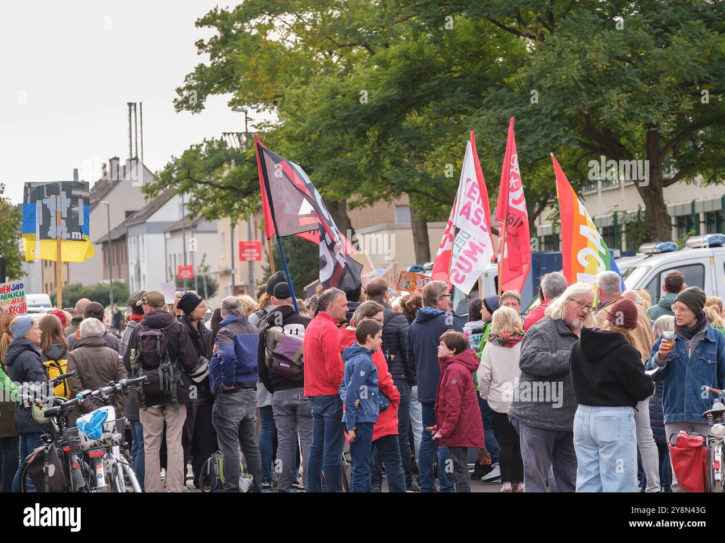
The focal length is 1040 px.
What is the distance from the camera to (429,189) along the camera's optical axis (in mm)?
27028

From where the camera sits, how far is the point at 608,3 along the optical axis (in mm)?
22771

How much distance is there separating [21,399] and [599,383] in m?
4.32

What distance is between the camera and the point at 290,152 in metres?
27.1

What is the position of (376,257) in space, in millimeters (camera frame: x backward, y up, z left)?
(-49999, 694, -680)

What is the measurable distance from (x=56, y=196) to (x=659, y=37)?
13.3 meters

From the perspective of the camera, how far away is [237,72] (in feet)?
116

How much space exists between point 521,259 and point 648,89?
10.2m

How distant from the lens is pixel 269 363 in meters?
9.05

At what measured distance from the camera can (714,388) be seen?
303 inches

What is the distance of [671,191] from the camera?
34.4m

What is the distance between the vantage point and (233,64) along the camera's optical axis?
36.3 meters

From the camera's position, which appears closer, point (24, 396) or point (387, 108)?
point (24, 396)

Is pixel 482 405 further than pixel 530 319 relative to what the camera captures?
Yes

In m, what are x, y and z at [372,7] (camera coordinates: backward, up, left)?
(-27.02, 6.83, -0.26)

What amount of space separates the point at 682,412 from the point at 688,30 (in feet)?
50.9

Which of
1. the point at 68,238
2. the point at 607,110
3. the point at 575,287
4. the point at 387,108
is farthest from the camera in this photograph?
the point at 387,108

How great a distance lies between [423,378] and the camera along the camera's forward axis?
958 cm

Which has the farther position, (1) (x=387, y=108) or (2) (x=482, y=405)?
(1) (x=387, y=108)

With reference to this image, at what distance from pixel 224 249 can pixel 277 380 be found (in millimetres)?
71182

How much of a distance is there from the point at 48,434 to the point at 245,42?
2884 cm

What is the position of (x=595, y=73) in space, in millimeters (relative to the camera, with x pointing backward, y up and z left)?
(-21350, 4051, -4765)

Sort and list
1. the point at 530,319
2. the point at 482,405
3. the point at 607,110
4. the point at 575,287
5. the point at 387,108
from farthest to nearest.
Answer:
the point at 387,108 > the point at 607,110 > the point at 482,405 > the point at 530,319 > the point at 575,287
